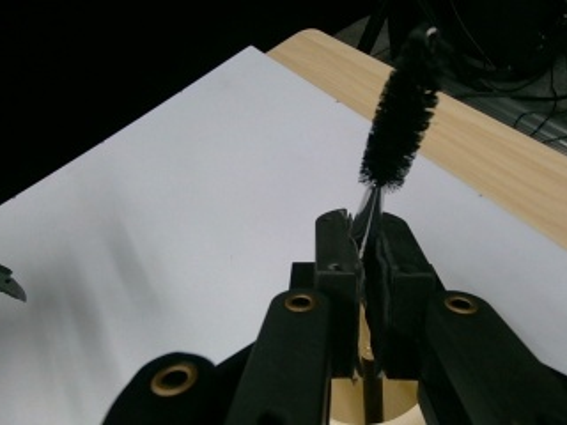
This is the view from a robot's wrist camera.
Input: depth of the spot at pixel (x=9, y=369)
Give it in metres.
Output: Somewhere near 0.372 m.
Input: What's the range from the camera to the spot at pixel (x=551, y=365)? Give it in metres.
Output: Close to 0.235 m.
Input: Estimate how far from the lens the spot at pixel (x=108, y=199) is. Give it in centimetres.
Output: Approximately 46.5 cm.
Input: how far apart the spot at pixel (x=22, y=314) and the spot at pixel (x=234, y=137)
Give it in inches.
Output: 11.1 in or so.
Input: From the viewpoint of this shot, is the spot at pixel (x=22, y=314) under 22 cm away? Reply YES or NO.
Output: NO.
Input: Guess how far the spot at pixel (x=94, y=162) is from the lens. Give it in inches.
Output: 20.2 in, roughly.
